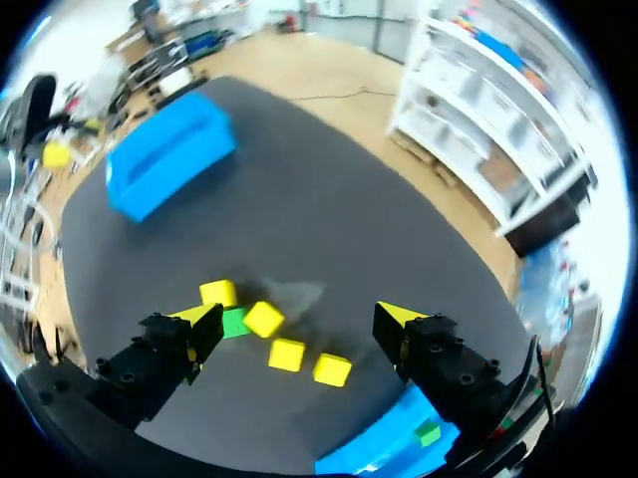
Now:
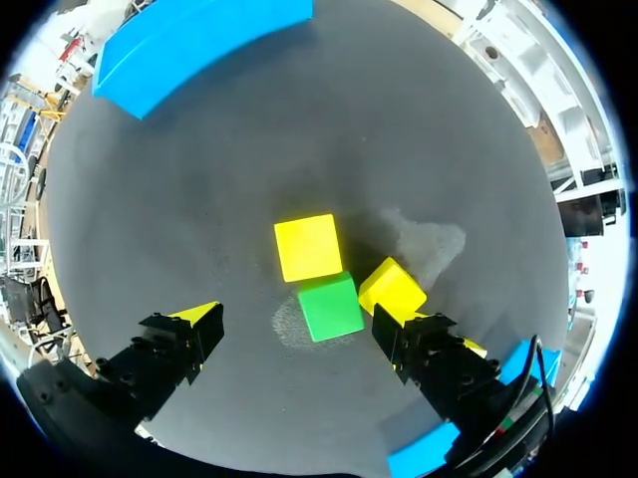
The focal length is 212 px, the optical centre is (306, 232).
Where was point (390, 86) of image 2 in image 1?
[272, 205]
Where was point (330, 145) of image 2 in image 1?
[235, 249]
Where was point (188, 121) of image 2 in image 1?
[170, 232]
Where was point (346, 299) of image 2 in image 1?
[233, 319]
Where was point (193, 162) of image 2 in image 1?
[174, 256]
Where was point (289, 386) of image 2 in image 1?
[222, 379]
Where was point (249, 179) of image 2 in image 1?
[200, 267]
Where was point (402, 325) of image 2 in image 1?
on the gripper
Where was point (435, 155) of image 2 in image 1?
[294, 245]
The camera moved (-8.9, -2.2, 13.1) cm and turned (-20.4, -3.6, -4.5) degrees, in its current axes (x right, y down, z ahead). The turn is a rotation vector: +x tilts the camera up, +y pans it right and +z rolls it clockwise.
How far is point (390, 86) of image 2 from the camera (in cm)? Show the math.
Match in image 1: (272, 205)
Lens distortion: too large to triangulate
Depth: about 12.7 cm
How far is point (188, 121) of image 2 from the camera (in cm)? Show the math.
Match in image 1: (170, 232)
Lens distortion: too large to triangulate
Depth: about 13.5 cm
